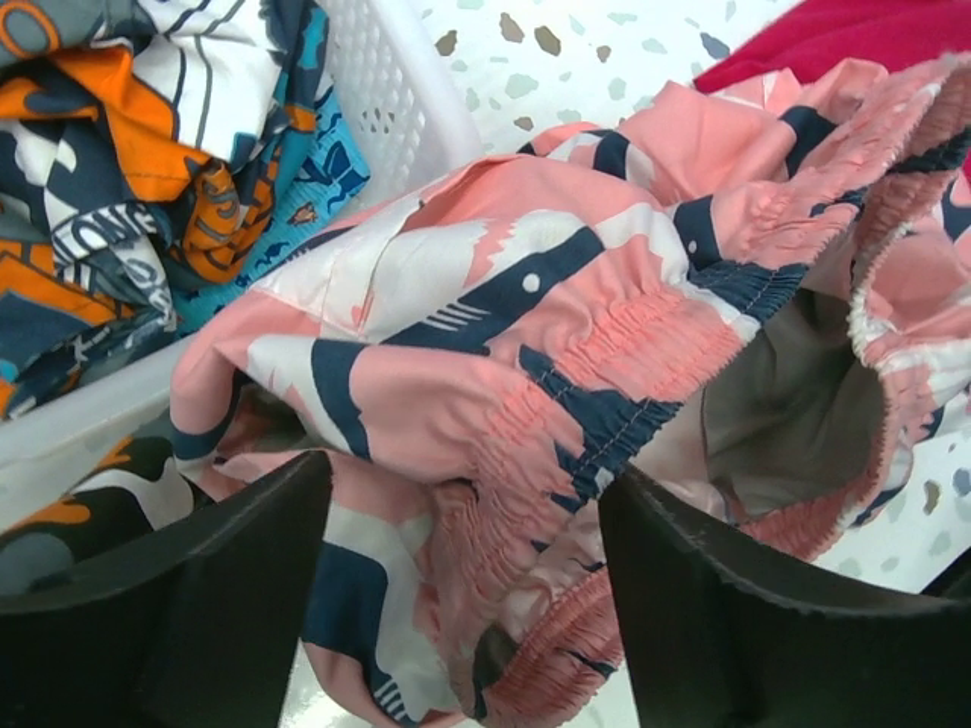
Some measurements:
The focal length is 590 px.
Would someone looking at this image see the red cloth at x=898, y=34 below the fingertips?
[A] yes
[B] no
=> [B] no
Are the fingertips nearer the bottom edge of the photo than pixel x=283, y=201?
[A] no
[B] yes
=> [B] yes
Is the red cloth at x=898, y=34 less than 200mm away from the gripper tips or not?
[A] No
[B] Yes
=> [A] No
